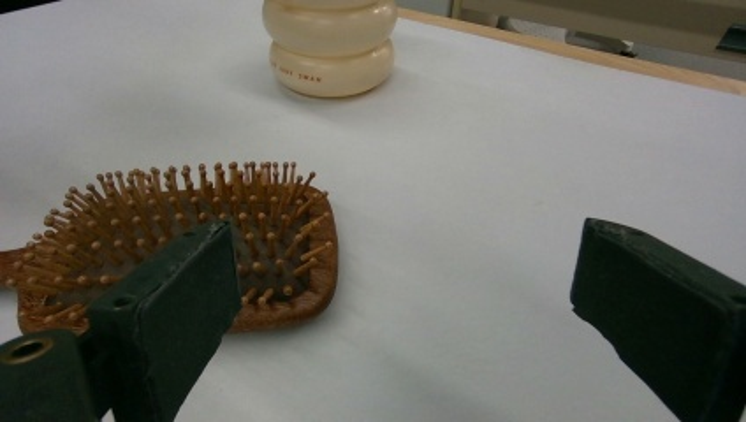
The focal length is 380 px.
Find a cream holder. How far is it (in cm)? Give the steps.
Position in the image: (333, 48)
Opposite edges: (271, 48), (393, 48)
Apparent size = 393 - 271 = 122 px
Physical size ≈ 9.5 cm
Depth = focal length × physical size / apparent size = 380 × 9.5 / 122 = 29.6 cm
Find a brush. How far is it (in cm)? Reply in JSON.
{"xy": [120, 218], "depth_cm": 17.6}
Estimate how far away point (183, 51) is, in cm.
36.5
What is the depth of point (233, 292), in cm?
9.5
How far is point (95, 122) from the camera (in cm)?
27.5
